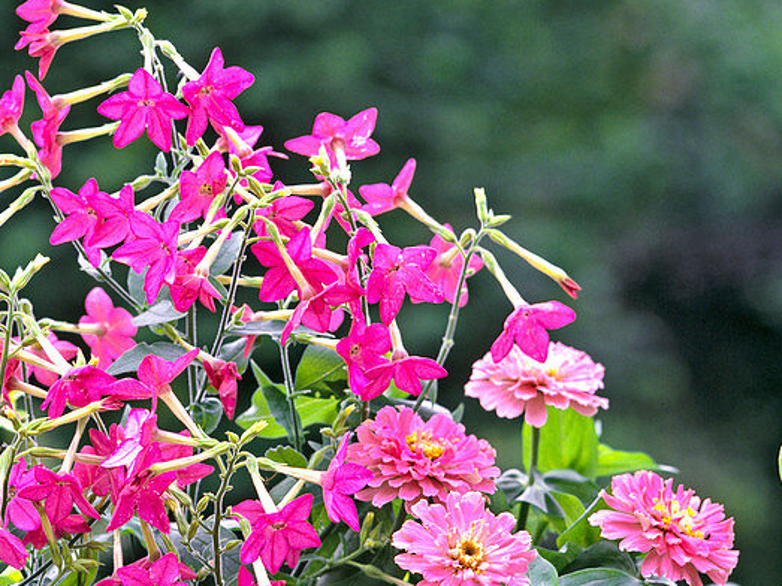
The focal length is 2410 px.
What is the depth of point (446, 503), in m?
1.38
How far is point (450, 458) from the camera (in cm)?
141.7
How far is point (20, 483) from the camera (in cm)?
137.4
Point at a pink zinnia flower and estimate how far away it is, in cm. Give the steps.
Pixel: (669, 528)
Edge pixels: (606, 491), (733, 568)
Apparent size = √((733 − 606)² + (568 − 491)²) = 149 px
Real size ≈ 8.6 cm
Distance from the camera = focal length × real size / apparent size = 2410 × 8.6 / 149 = 139.1 cm
